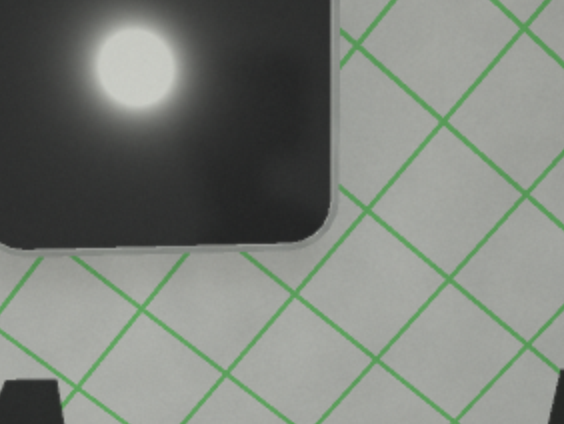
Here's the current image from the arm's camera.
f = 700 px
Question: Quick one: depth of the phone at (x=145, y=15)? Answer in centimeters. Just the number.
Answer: 14.0

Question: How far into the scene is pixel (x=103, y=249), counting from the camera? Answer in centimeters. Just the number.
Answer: 14.6

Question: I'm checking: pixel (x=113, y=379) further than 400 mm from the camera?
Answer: No.

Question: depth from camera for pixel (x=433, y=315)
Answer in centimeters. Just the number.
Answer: 16.1

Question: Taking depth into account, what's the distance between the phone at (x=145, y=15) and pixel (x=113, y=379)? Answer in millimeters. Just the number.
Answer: 81

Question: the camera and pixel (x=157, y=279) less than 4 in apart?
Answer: No.

